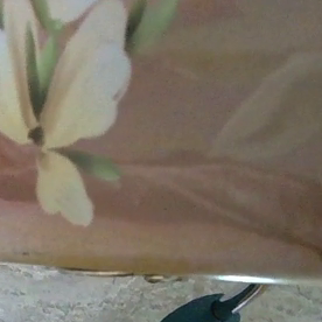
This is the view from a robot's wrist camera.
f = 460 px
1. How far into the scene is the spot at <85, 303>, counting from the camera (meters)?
The depth is 0.174 m.
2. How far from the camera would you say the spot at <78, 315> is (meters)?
Around 0.177 m.
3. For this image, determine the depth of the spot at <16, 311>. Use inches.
It's about 7.8 in away.
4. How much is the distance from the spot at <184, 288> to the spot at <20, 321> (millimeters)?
Just about 90 mm.
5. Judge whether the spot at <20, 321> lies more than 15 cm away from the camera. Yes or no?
Yes.
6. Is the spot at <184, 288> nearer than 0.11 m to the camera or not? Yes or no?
No.
